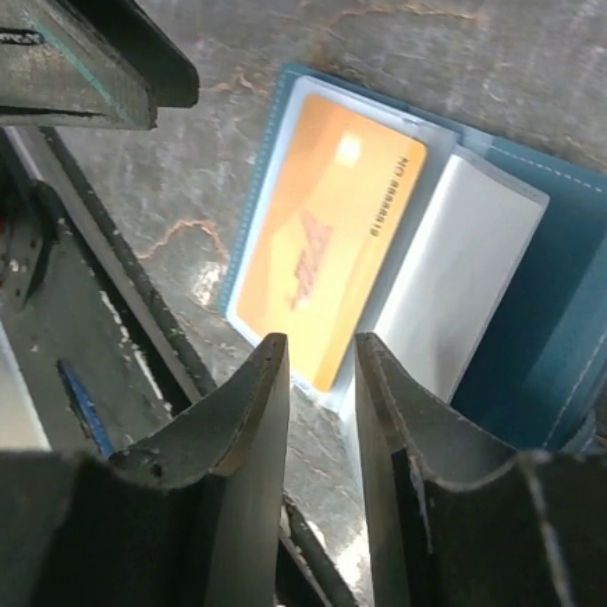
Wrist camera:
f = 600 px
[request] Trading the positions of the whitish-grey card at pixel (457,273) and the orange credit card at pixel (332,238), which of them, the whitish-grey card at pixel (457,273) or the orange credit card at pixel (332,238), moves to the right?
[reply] The orange credit card
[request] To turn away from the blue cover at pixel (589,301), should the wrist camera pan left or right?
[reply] Left
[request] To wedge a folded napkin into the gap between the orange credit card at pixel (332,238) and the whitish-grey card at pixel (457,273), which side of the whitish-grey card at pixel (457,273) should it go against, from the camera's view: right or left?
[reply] Left
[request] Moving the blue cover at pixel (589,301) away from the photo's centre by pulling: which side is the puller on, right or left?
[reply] Right
